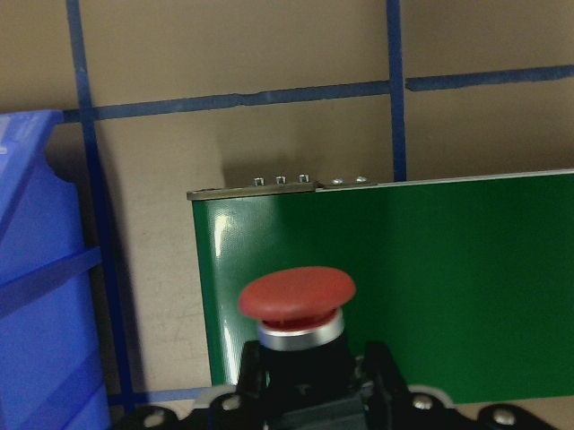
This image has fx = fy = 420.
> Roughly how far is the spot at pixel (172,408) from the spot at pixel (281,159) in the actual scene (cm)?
Roughly 23.2 centimeters.
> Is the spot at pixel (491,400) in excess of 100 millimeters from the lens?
Yes.
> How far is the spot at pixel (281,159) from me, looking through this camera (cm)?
Roughly 32.6 centimeters.
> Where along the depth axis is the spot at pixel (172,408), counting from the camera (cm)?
Roughly 35.8 centimeters.
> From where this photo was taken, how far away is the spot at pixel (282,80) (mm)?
Roughly 318 millimeters.
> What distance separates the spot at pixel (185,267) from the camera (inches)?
Roughly 13.4 inches.
